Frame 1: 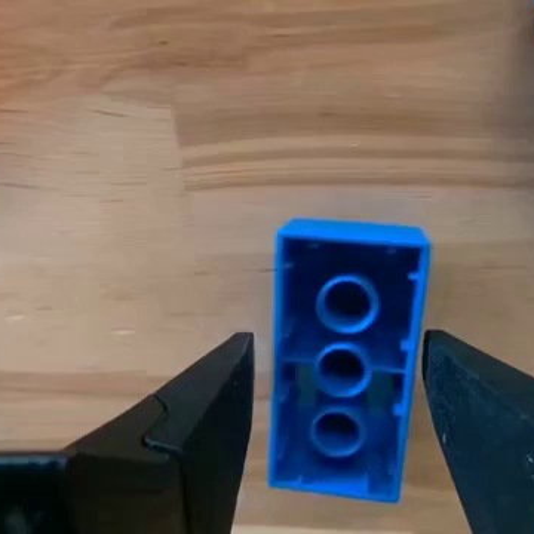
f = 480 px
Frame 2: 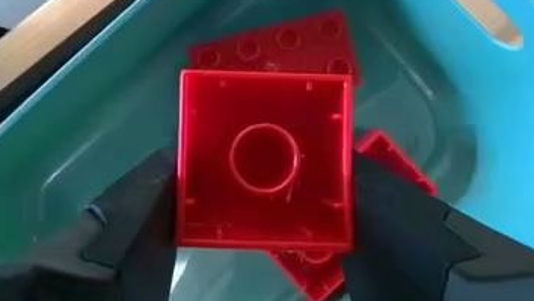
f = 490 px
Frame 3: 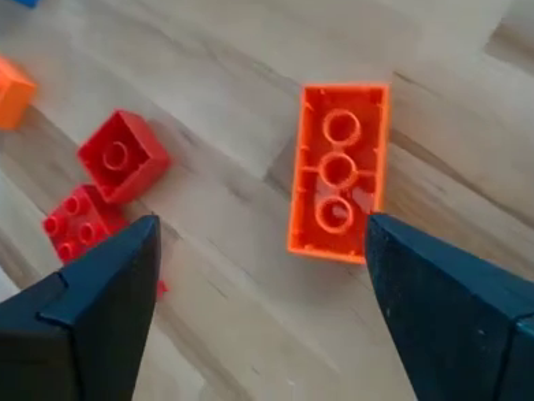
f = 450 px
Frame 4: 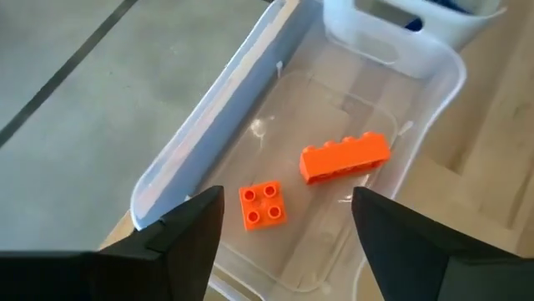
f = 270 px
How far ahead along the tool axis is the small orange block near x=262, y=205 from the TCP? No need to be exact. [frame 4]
8 centimetres

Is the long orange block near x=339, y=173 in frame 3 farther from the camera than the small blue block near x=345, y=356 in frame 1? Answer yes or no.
yes

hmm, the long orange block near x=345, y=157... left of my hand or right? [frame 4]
right

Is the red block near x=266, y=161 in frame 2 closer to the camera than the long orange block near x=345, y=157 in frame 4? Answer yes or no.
yes

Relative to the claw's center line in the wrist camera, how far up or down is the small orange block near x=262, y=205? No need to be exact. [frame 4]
5 centimetres down

